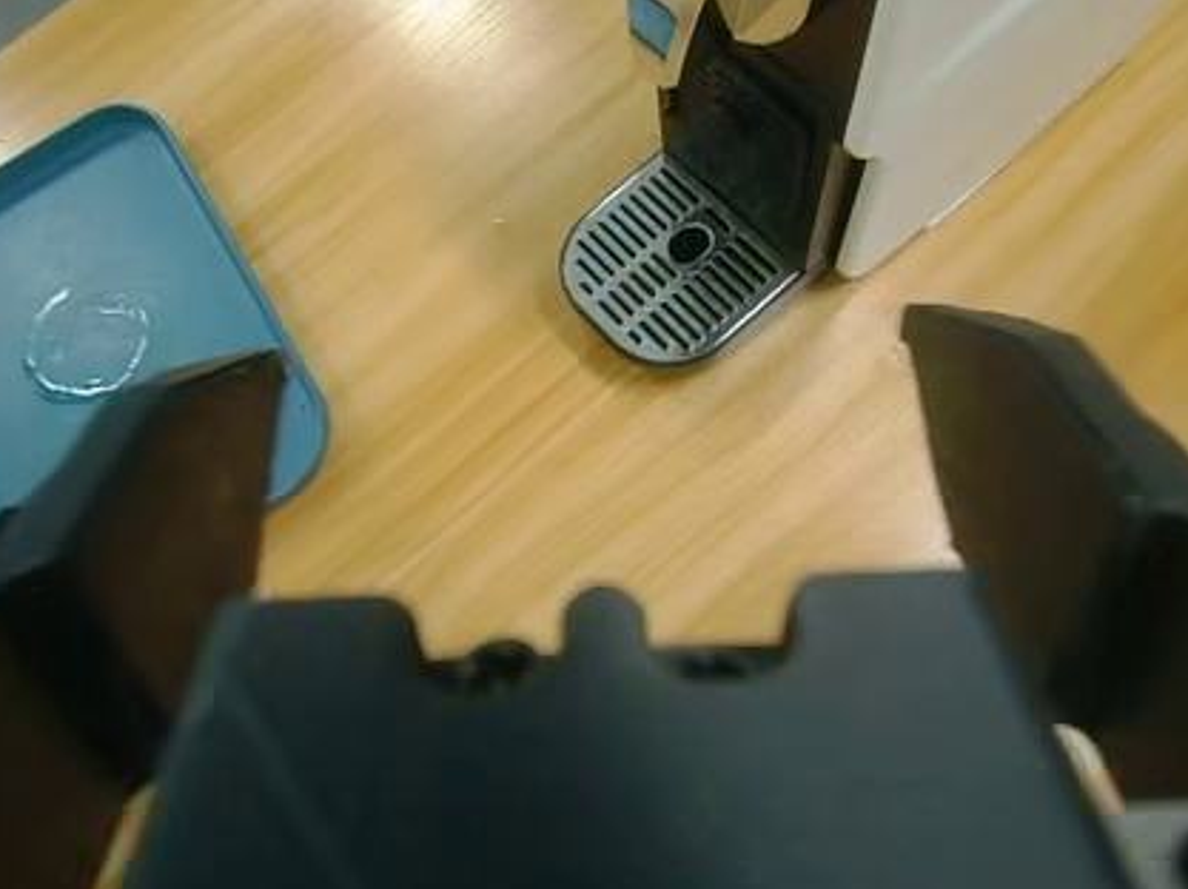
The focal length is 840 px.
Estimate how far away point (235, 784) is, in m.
0.049
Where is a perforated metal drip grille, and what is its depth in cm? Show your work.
Position in the image: (665, 266)
Edges: (601, 202), (734, 335)
Size in pixels = sqrt((734 - 601)^2 + (335 - 202)^2) = 188 px
Actual size ≈ 8.2 cm
Depth = focal length * actual size / size in pixels = 840 * 8.2 / 188 = 36.6 cm
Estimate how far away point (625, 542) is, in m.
0.340
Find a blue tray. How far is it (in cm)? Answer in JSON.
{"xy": [81, 272], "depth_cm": 41.1}
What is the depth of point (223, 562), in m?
0.102
